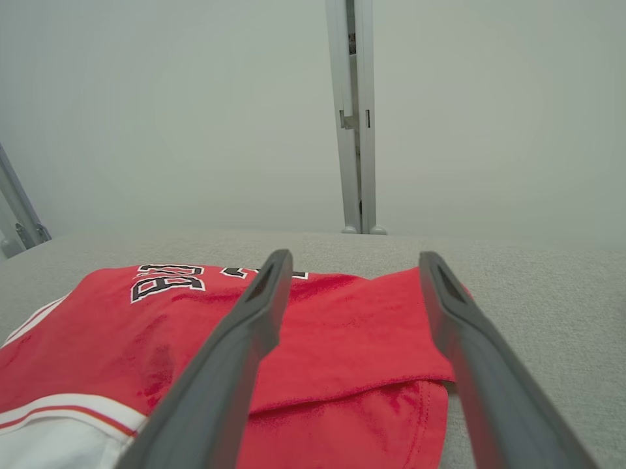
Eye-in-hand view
Input: Now find how far the surface at x=291, y=363 is from the surface at x=593, y=228. Roughly is fine. Tell me briefly.
Output: Close to 731 mm.
Input: How far off is the surface at x=157, y=287 from whoever took this picture? Roughly is fine. Tell me briefly.
Output: That's 272 mm.
Input: Tell me if the surface at x=593, y=228 is nearer to the camera than 300 mm. Answer yes or no.
Output: no
Input: Of the two, the surface at x=236, y=427 and the surface at x=253, y=445, which is closest to the camera? Tell me briefly.
Output: The surface at x=236, y=427, by the look of it.
Input: For this image, determine the depth of the surface at x=471, y=141. Roughly is fine. Tell me briefly.
Output: About 613 mm from the camera.
